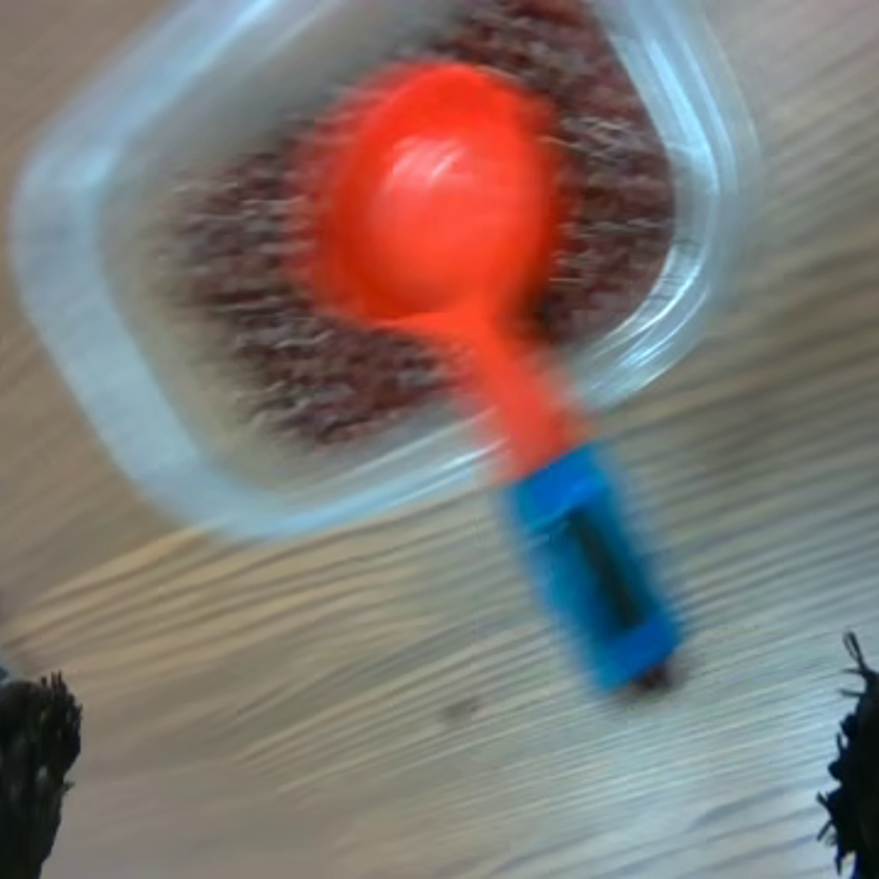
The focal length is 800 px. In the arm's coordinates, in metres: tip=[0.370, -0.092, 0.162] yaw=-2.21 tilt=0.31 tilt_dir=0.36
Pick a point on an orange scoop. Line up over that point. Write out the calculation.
Orange scoop: pixel (435, 206)
Spot straight below the gripper: (559, 514)
Error right in the picture ≈ -0.039 m
Error up in the picture ≈ 0.062 m
Picture right, in the arm's axes = (cos(yaw), sin(yaw)) = (cos(-2.21), sin(-2.21)) = (-0.597, -0.803)
Picture up, in the arm's axes = (-sin(yaw), cos(yaw)) = (0.803, -0.597)
Move = error right × picture right + error up × picture up = -0.039 × (-0.597, -0.803) + 0.062 × (0.803, -0.597) = (0.073, -0.006) m
New position = tip + move = (0.370, -0.092) + (0.073, -0.006) = (0.443, -0.098) m
Distance to move = √(0.073² + (-0.006)²) = 0.073 m
Already lined up (within 0.02 m)? 0.073 ≥ 0.02, so no
